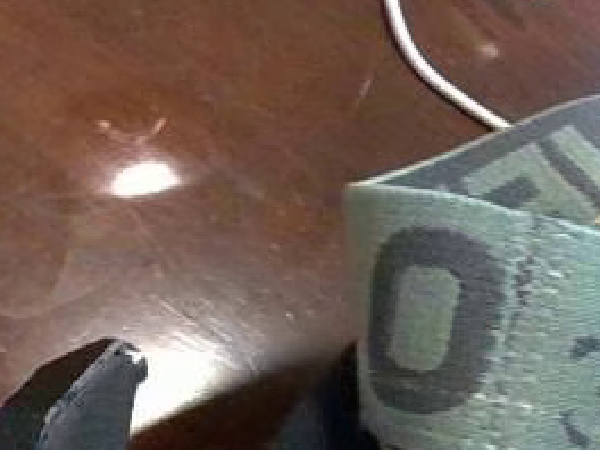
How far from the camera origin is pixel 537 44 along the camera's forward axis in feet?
0.88

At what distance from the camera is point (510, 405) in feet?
0.37

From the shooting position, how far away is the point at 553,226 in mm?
112

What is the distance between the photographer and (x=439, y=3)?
258mm

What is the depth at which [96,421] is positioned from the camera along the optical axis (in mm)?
95

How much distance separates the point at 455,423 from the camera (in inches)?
4.42

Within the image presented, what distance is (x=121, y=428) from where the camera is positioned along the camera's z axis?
10.4 centimetres

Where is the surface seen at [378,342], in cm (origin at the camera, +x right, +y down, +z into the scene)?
(1.0, 1.5, 11.6)

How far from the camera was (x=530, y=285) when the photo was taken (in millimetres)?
111

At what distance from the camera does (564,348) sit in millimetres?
111
